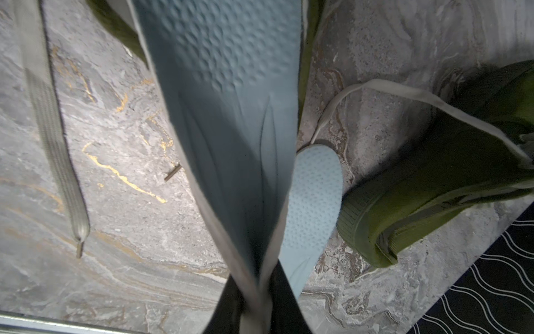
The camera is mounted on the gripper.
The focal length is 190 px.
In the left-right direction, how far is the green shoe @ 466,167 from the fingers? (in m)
0.169 m right.
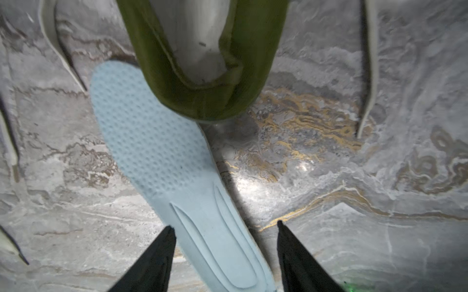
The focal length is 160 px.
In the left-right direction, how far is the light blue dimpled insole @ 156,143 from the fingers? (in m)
0.061 m left.
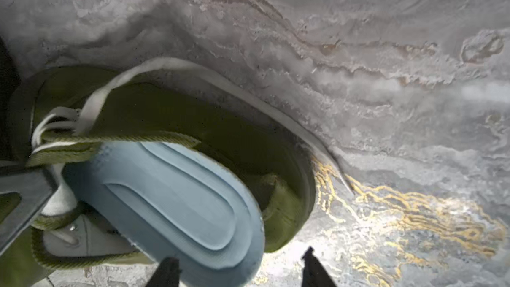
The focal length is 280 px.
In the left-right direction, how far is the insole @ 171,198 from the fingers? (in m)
0.044 m left.
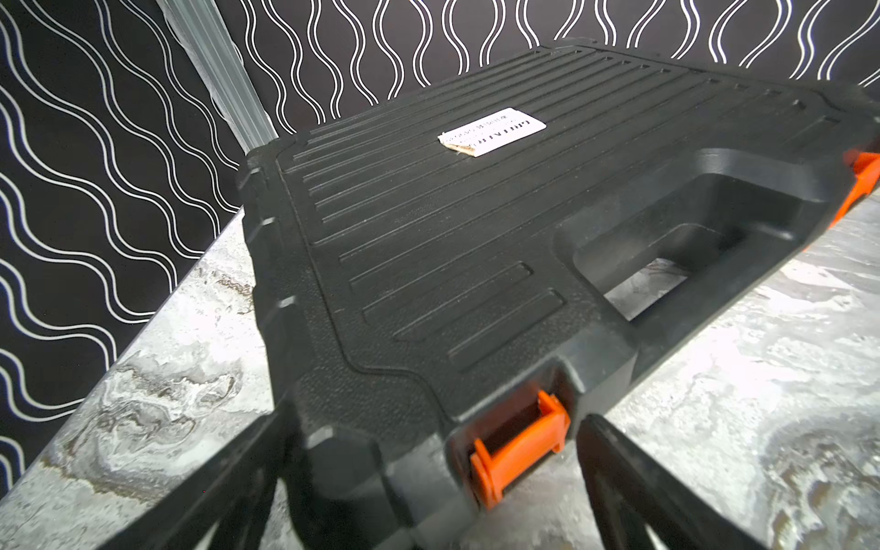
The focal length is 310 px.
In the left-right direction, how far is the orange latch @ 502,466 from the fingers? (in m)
0.021 m right.
